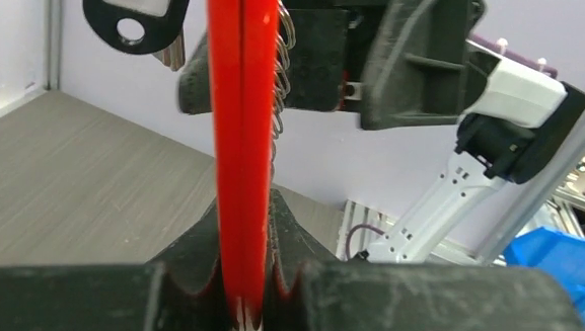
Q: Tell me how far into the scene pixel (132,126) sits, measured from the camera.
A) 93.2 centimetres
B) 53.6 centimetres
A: A
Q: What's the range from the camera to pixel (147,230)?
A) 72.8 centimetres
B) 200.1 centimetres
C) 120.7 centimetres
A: A
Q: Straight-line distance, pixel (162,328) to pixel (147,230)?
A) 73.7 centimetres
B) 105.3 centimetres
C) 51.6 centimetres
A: A
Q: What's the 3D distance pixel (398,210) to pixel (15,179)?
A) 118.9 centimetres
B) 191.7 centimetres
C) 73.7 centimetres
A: C
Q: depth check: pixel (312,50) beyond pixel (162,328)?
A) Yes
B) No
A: A
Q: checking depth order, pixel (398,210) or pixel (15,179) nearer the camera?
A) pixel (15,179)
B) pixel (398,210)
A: A
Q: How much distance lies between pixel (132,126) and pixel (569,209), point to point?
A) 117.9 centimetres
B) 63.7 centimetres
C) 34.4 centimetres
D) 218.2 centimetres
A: A
